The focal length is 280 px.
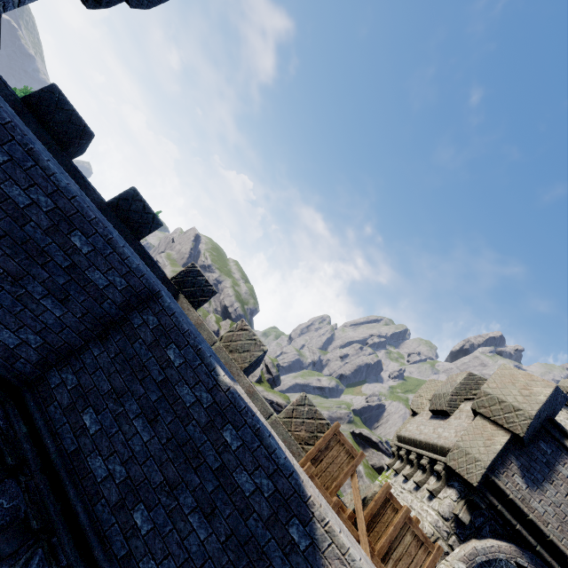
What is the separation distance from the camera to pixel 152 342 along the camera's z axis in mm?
4801

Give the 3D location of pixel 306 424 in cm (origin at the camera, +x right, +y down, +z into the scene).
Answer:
(65, 401, 810)

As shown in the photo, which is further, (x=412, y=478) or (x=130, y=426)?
(x=412, y=478)

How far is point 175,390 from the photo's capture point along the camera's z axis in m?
4.48

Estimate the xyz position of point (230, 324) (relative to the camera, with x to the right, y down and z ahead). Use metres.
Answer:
(-12.08, 9.09, 63.91)

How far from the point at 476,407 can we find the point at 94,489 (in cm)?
957

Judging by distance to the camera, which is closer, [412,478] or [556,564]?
[556,564]

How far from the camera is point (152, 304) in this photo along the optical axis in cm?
507

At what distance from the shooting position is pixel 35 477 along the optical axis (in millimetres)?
4125

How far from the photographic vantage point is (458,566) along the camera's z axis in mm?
6906

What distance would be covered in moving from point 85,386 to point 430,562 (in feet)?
27.6

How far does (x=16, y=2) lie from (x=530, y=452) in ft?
62.7

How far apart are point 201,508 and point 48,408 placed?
2.83 metres

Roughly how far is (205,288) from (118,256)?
16.5 feet

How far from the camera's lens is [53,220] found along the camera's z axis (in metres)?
4.29

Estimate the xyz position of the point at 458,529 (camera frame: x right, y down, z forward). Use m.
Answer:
(4.55, 6.40, 7.41)

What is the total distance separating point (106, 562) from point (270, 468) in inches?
91.7

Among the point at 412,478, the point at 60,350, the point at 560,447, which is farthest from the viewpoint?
the point at 412,478

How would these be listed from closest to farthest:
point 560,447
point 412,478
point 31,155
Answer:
point 31,155 < point 560,447 < point 412,478

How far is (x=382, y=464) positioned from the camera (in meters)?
61.1

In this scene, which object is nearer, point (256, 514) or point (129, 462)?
point (256, 514)

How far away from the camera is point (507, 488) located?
7.32 meters

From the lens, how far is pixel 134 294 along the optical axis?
4.98m
